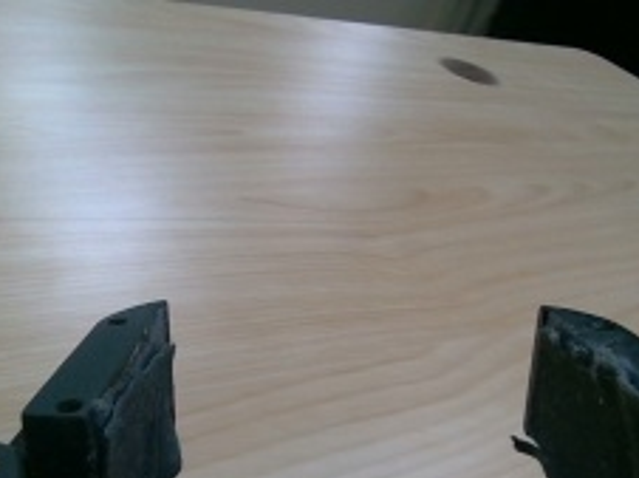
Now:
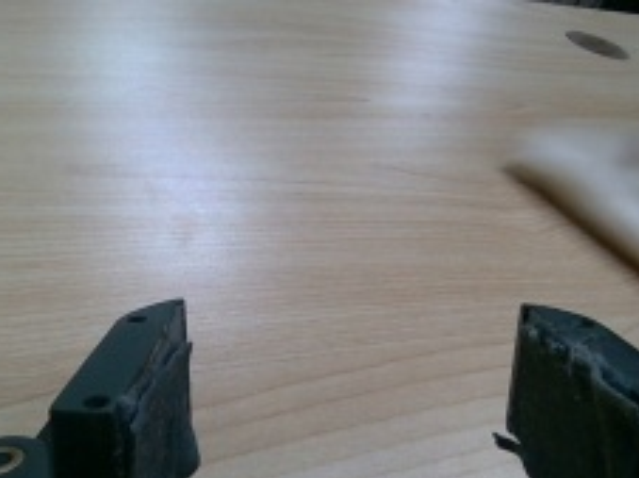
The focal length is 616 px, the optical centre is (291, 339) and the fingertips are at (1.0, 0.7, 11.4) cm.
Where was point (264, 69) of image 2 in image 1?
[150, 103]
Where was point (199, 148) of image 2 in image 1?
[94, 187]
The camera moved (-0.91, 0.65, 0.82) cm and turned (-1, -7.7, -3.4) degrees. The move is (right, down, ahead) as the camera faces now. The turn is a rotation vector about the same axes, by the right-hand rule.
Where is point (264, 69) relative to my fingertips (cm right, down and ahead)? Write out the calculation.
Match in image 1: (150, 103)
Lens distortion: small
Without the rotation = (150, 103) rotated by (1, 7.7, 3.4) degrees = (249, 90)
Parallax in y = 90 - 69 = 21 px
Pixels from centre = 90 - 339 = -249 px
Depth = (focal length * move down - pixels from centre * move ahead) / parallax = (616 * 0.65 - (-249) * 0.82) / 21 = (400.4 - (-204.18)) / 21 = 604.58 / 21 = 28.8 cm
Right of the camera = (x - centre x) * depth / focal length = (264 - 291) * 28.8 / 616 = -1.3 cm
Down from the camera = (y - centre y) * depth / focal length = (69 - 339) * 28.8 / 616 = -12.6 cm
Offset = (right, down, depth) - fingertips = (-1.3, -12.6, 28.8) - (1.0, 0.7, 11.4) = (-2.3, -13.3, 17.4) cm
Would closing now pinch that exact spot? no
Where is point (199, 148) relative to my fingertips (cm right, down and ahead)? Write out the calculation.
Match in image 1: (94, 187)
Lens distortion: small
Without the rotation = (94, 187) rotated by (1, 7.7, 3.4) degrees = (191, 172)
Parallax in y = 172 - 148 = 24 px
Pixels from centre = 172 - 339 = -167 px
Depth = (focal length * move down - pixels from centre * move ahead) / parallax = (616 * 0.65 - (-167) * 0.82) / 24 = (400.4 - (-136.94)) / 24 = 537.34 / 24 = 22.4 cm
Right of the camera = (x - centre x) * depth / focal length = (199 - 291) * 22.4 / 616 = -3.3 cm
Down from the camera = (y - centre y) * depth / focal length = (148 - 339) * 22.4 / 616 = -6.9 cm
Offset = (right, down, depth) - fingertips = (-3.3, -6.9, 22.4) - (1.0, 0.7, 11.4) = (-4.3, -7.6, 11.0) cm
Would closing now pinch that exact spot? no
